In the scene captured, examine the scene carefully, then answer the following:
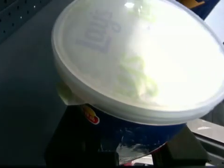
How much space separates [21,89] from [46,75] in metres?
0.048

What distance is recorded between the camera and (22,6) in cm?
32.2

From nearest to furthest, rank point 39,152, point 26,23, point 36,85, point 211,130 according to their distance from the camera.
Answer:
point 39,152 < point 36,85 < point 26,23 < point 211,130

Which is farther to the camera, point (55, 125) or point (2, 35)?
point (2, 35)

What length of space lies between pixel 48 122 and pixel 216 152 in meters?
0.435

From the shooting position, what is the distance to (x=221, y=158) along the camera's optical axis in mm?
410

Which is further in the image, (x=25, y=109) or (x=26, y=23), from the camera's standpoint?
(x=26, y=23)

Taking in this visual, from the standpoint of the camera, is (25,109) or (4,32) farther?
(4,32)

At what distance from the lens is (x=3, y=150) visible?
198 mm

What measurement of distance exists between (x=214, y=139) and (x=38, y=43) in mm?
495

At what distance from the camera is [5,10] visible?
286mm

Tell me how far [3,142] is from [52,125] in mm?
66

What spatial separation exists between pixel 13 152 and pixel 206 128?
17.98 inches

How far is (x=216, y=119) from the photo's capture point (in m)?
0.451

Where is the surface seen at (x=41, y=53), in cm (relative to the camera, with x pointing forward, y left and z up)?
(29.8, 14.0, 6.0)

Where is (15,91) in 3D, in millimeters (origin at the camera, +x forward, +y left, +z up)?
(245, 159, -13)

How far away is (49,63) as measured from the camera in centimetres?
28.8

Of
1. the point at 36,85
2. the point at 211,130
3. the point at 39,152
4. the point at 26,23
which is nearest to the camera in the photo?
the point at 39,152

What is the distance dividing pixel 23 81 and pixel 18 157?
0.397ft

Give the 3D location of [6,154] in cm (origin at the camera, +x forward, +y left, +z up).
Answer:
(19.6, 14.1, -9.4)

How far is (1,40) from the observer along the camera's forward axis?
0.959 ft

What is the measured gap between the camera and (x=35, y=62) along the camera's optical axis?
28.3 centimetres

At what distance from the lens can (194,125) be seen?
1.418ft
